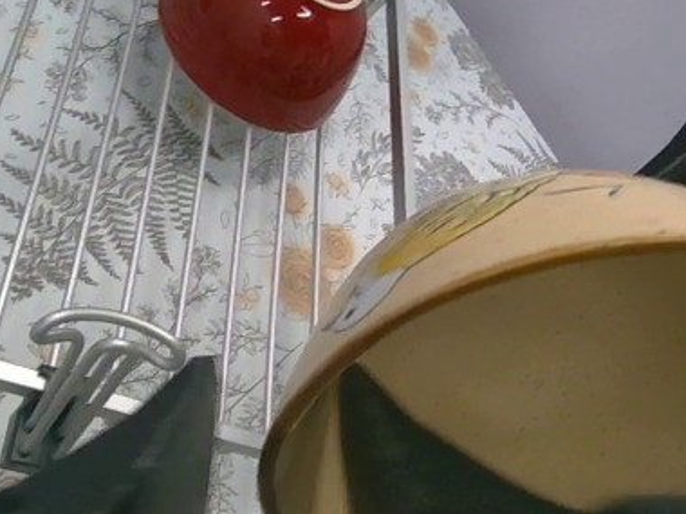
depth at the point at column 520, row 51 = 70 centimeters
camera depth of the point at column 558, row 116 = 70 centimeters
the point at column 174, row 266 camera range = 36 centimeters
